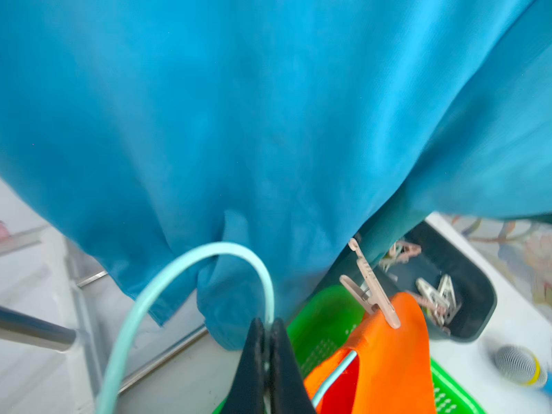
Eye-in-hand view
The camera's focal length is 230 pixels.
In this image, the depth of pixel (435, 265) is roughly 48.7 centimetres.
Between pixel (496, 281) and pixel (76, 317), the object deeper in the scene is pixel (496, 281).
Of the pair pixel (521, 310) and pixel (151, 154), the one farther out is pixel (521, 310).
